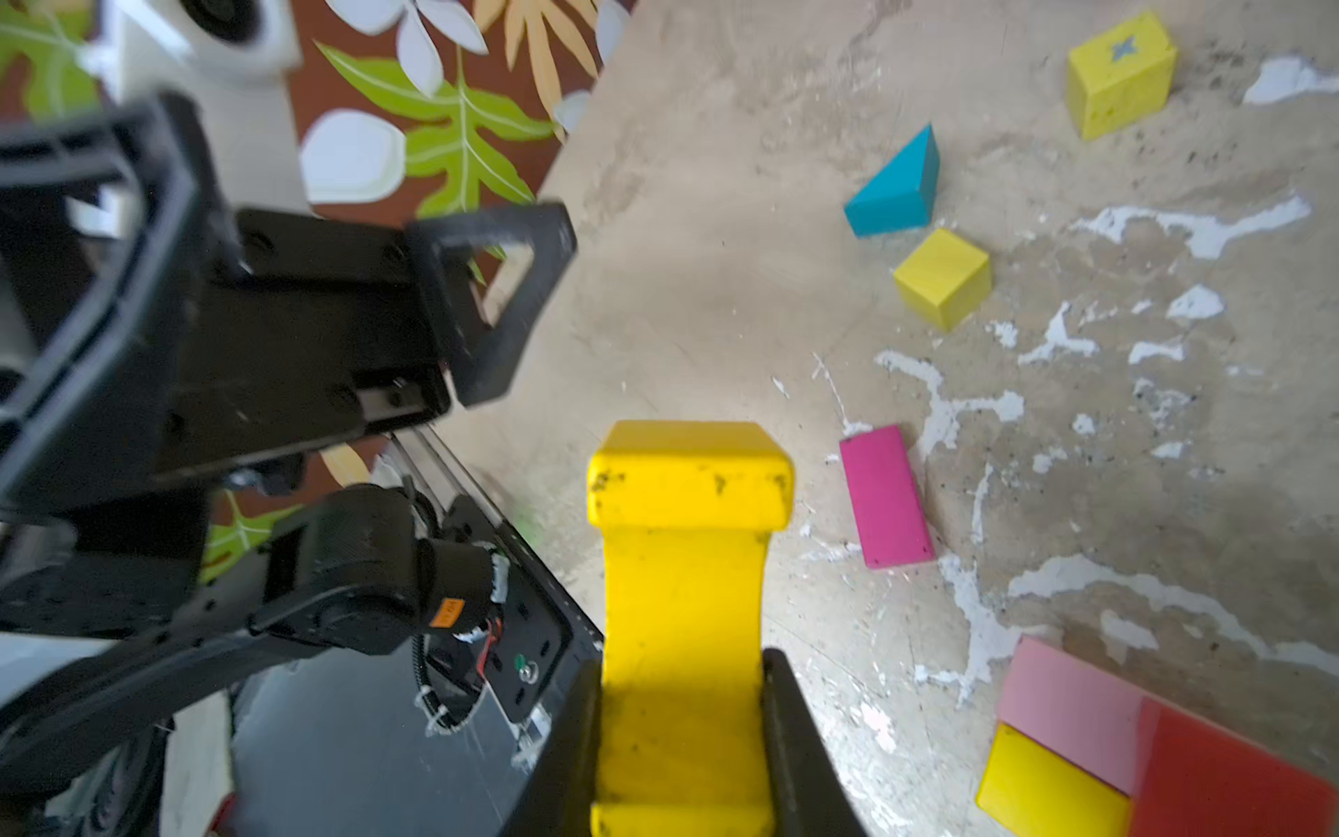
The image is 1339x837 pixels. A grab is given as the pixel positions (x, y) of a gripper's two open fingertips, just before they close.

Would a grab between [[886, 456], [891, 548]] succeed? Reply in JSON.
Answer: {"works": false, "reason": "too_narrow"}

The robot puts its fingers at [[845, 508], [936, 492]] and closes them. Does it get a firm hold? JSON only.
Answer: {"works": true}

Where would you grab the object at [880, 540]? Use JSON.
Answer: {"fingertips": [[835, 511], [946, 488]]}

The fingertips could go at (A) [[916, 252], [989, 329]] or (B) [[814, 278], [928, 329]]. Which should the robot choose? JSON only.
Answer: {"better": "A", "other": "finger_hits_object"}

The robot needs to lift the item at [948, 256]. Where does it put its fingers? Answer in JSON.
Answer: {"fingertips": [[887, 301], [1011, 282]]}

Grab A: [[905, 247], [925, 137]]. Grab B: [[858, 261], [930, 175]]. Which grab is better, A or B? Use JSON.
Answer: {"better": "A", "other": "finger_hits_object"}

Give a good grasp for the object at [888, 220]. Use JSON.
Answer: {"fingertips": [[882, 244], [948, 144]]}

